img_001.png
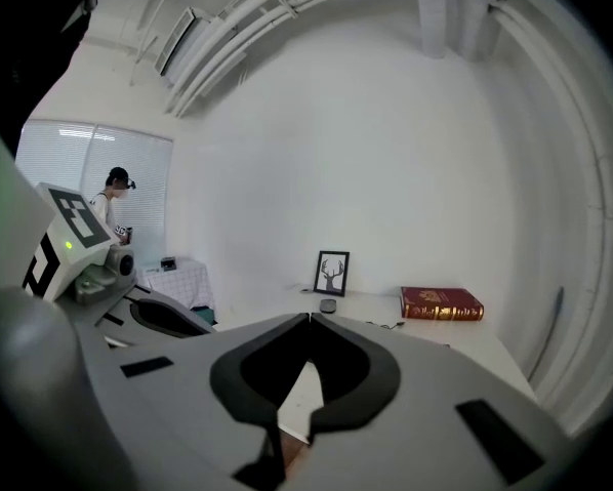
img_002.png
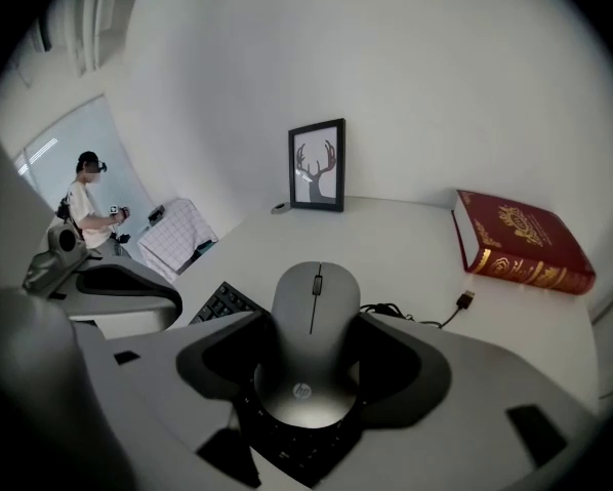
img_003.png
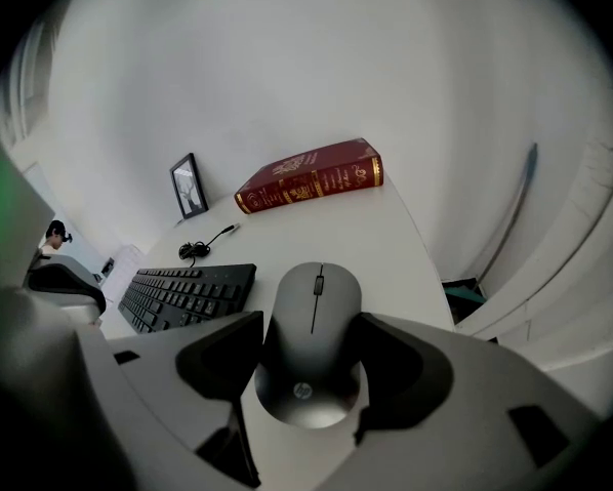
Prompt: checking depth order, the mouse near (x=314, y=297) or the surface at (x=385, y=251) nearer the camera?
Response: the mouse near (x=314, y=297)

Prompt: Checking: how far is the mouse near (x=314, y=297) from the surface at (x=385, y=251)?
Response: 9 cm

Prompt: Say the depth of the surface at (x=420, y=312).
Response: 10 cm

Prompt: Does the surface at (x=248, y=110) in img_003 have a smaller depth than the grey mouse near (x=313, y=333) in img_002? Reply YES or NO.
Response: NO

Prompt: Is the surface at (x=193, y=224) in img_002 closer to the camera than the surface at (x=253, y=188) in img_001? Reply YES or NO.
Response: NO

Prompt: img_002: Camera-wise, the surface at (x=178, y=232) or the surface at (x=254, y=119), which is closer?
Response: the surface at (x=254, y=119)

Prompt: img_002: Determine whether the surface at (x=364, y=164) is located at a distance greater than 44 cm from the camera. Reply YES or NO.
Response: NO

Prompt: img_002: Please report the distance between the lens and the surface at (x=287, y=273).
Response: 11 cm

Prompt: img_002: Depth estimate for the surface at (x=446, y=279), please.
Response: 16 cm

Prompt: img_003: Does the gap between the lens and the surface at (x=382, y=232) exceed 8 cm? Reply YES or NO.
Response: YES

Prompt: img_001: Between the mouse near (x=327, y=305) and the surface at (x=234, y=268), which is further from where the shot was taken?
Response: the surface at (x=234, y=268)

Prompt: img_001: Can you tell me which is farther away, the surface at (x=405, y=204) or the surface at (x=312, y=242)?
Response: the surface at (x=312, y=242)

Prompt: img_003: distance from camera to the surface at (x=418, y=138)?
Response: 27 cm

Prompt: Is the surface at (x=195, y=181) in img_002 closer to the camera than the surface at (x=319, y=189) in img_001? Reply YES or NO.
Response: NO

